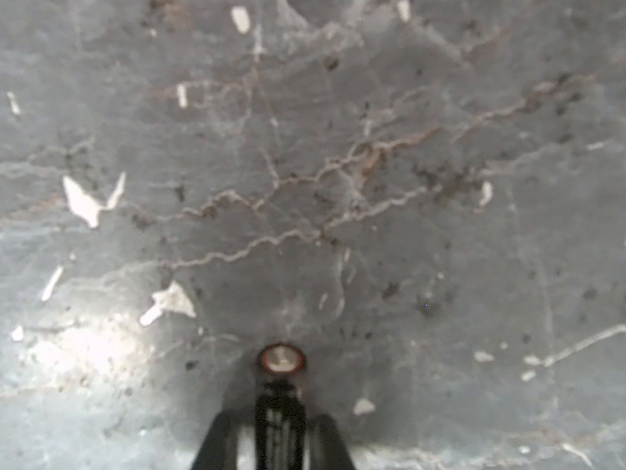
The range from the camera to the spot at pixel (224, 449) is 8 cm.
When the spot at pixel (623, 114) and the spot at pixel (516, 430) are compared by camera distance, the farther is the spot at pixel (516, 430).
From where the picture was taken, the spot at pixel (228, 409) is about 10 cm away.
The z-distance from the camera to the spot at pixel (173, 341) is 9 cm.
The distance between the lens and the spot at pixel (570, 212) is 9 cm.
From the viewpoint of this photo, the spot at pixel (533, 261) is 9 cm away.
